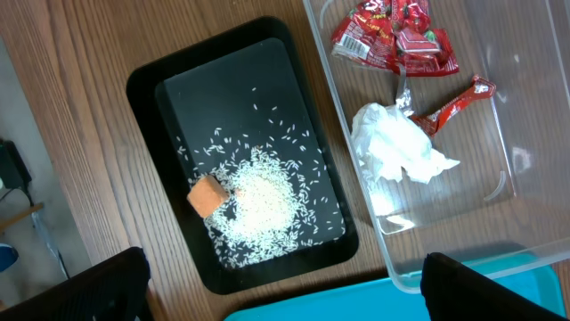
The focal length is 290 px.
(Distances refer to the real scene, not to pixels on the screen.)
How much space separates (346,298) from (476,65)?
307 millimetres

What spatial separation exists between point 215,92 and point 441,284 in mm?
305

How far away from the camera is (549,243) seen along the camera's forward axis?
0.327 metres

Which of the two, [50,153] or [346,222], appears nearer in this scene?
[346,222]

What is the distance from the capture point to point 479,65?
0.309 meters

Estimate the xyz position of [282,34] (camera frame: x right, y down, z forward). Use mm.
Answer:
(-4, -135, 306)

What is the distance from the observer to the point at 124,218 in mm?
372

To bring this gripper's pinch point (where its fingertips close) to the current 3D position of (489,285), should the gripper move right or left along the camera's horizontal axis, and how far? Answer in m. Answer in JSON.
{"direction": "right", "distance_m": 0.050}

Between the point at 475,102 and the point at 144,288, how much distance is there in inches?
13.92

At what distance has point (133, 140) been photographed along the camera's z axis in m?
0.356

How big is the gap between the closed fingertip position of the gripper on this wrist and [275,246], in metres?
0.271

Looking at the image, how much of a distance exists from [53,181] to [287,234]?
1.355 m

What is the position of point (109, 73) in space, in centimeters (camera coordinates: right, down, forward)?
(-21.4, -10.6, 34.6)

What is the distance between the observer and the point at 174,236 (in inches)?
14.57

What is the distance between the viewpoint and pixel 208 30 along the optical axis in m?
0.328

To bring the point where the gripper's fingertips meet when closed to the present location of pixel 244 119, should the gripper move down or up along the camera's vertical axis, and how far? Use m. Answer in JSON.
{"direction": "up", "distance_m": 0.083}

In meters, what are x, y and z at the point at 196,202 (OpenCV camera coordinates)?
(-0.104, 0.048, 0.335)

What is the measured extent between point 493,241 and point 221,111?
0.353 m

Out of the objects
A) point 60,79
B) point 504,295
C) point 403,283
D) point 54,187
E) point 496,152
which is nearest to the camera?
point 504,295

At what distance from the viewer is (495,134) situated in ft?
1.044

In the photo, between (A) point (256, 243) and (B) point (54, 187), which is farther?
(B) point (54, 187)

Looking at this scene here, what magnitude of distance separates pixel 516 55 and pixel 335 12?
198mm

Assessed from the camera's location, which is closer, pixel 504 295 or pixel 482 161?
pixel 504 295

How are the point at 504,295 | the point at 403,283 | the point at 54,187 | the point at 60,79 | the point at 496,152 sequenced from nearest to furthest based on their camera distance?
the point at 504,295 < the point at 403,283 < the point at 496,152 < the point at 60,79 < the point at 54,187

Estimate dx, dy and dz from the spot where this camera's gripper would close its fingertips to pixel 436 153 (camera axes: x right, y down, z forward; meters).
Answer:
(0.150, -0.041, 0.190)

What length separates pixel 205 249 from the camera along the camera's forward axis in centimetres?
35.5

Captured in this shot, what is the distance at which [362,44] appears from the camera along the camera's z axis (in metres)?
0.304
